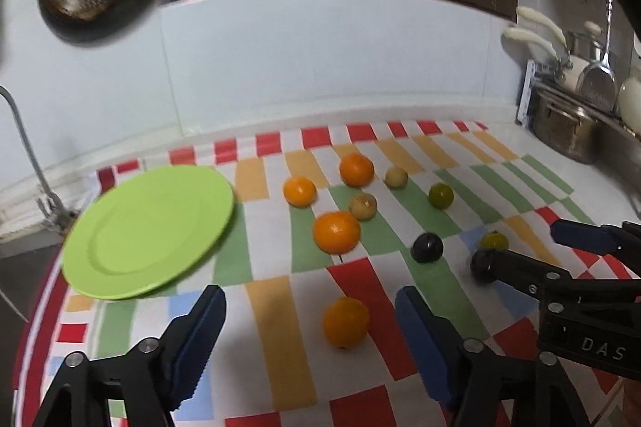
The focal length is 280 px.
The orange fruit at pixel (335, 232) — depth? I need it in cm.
22.9

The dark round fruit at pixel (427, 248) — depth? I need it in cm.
22.3

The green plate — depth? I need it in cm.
28.8

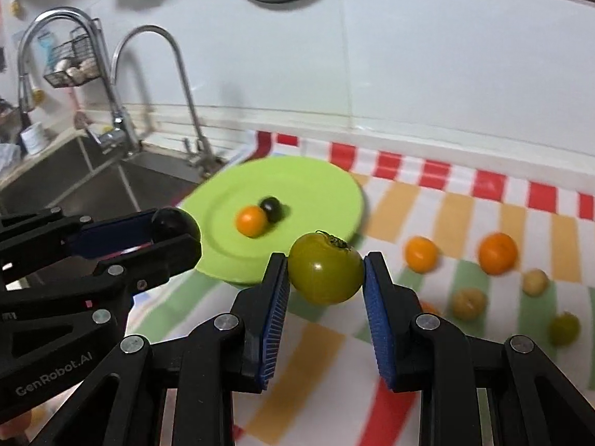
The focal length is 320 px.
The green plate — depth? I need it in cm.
38.8

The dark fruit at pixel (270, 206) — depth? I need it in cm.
35.0

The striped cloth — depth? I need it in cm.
18.9

